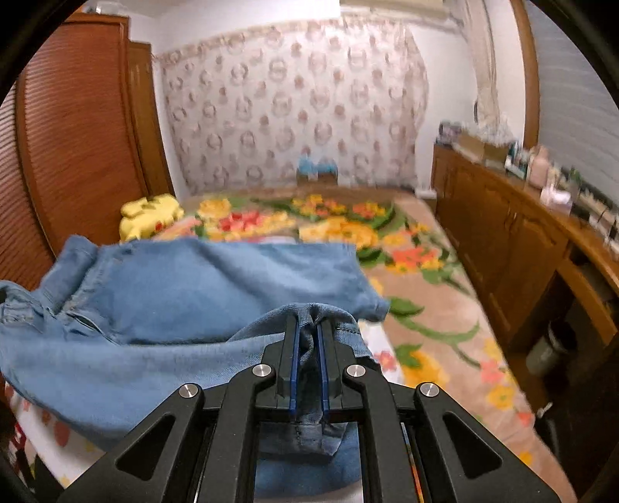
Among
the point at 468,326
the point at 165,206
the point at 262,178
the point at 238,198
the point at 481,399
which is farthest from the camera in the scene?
the point at 262,178

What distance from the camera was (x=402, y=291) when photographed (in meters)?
0.678

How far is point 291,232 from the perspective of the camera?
3.297 ft

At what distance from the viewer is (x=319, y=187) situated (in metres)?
1.421

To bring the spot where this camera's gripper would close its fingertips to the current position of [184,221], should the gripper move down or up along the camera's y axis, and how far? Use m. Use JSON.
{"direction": "up", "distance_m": 0.278}

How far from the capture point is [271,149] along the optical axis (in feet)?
6.031

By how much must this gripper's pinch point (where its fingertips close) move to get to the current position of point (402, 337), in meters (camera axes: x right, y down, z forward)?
(0.243, 0.143, 0.418)

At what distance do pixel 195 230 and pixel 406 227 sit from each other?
994 millimetres

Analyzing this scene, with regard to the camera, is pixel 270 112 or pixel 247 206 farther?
pixel 270 112

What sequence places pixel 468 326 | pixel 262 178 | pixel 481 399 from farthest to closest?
pixel 262 178 > pixel 468 326 > pixel 481 399

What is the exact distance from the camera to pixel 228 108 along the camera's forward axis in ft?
5.270

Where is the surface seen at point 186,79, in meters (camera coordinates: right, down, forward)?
(-1.030, -1.627, 1.404)

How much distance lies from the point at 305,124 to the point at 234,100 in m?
0.638

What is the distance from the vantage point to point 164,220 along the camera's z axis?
3.358ft

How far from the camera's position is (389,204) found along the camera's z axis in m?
1.194

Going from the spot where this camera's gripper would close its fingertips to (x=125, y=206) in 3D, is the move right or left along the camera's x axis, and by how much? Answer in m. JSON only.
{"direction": "left", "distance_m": 0.903}

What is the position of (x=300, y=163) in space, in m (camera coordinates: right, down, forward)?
(-0.041, -0.874, 1.900)

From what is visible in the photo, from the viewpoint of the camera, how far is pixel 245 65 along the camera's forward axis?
4.511 ft

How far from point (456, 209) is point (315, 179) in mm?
1110

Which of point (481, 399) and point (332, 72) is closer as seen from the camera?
point (481, 399)

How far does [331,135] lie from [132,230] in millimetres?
1603

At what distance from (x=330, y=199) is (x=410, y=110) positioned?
1193 millimetres

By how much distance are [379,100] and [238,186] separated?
144.1cm

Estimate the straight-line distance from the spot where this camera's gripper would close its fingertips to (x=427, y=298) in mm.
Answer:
639

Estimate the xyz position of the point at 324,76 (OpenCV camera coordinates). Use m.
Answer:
(0.153, -1.481, 1.431)

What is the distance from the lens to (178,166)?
1932 mm

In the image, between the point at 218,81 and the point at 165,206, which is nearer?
the point at 165,206
